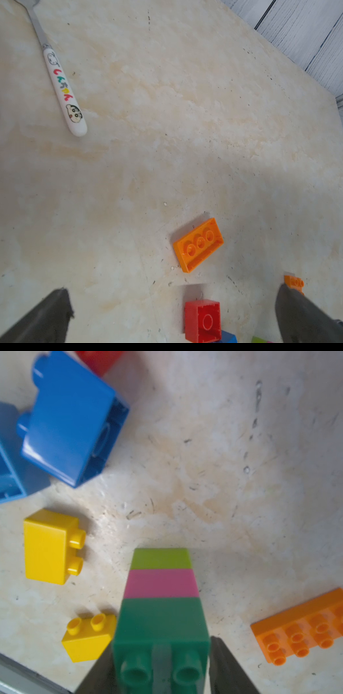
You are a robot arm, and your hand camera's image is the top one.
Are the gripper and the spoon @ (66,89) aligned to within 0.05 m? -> no
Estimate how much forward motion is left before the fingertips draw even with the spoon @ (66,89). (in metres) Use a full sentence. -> In the gripper's forward direction, the gap from the tips to the spoon @ (66,89) measures 0.152 m.
